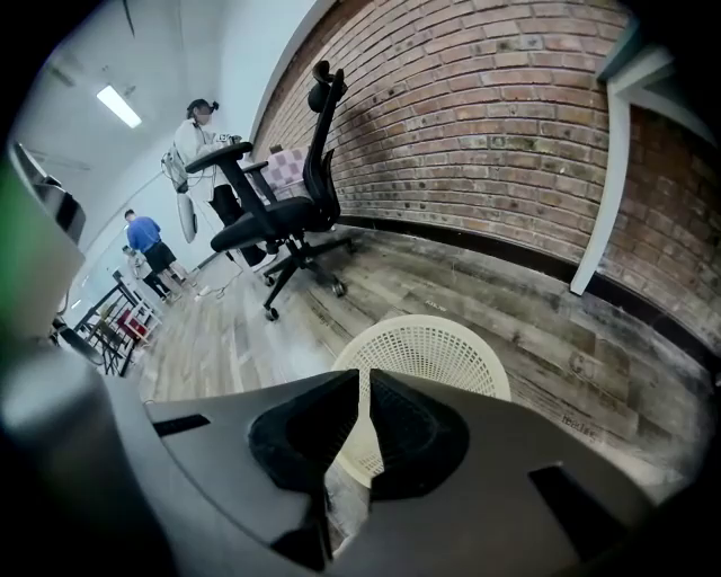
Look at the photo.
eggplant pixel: can't see any eggplant
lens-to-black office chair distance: 59.3 cm
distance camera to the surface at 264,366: 62.4 cm
